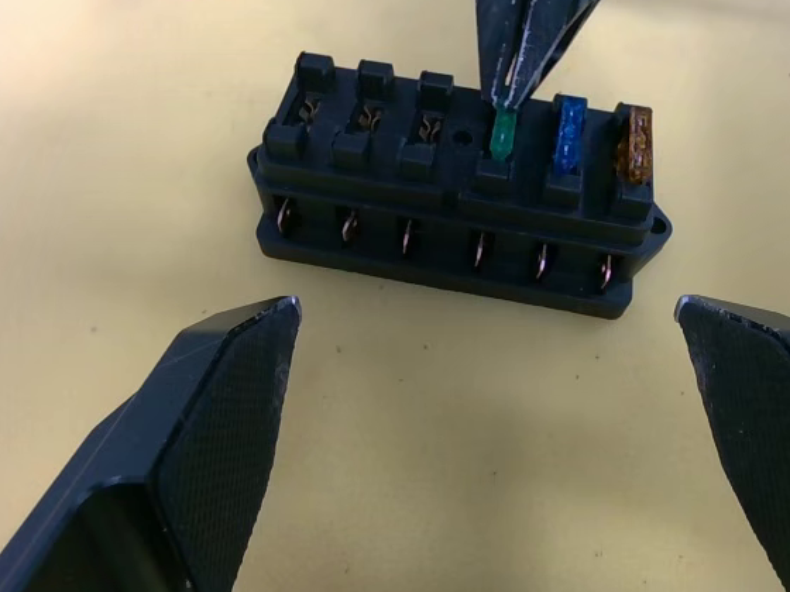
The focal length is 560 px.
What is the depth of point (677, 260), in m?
0.147
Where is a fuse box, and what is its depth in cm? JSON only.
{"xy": [452, 203], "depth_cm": 12.7}
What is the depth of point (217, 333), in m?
0.076
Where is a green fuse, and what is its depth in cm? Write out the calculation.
Position in the image: (504, 136)
Edges: (498, 161), (507, 111)
Size in pixels = √((507 - 498)² + (161 - 111)²) = 51 px
Physical size ≈ 1.1 cm
Depth = focal length · physical size / size in pixels = 560 · 1.1 / 51 = 12.1 cm
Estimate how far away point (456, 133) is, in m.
0.132
